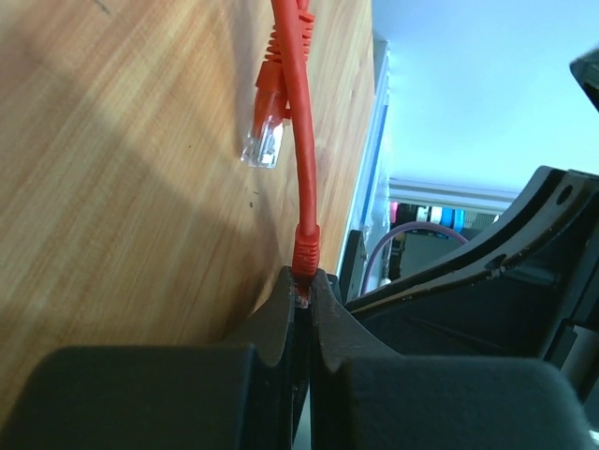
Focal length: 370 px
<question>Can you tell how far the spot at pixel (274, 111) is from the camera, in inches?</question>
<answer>The spot at pixel (274, 111) sits about 4 inches away.</answer>
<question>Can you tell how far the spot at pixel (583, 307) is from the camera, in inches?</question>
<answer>The spot at pixel (583, 307) sits about 5 inches away.</answer>
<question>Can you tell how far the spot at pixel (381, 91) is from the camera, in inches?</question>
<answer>The spot at pixel (381, 91) sits about 15 inches away.</answer>
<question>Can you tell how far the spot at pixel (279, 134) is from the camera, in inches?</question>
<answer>The spot at pixel (279, 134) sits about 5 inches away.</answer>
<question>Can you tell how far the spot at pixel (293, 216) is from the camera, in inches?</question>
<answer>The spot at pixel (293, 216) sits about 7 inches away.</answer>
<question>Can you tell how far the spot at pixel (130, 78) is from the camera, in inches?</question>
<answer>The spot at pixel (130, 78) sits about 3 inches away.</answer>
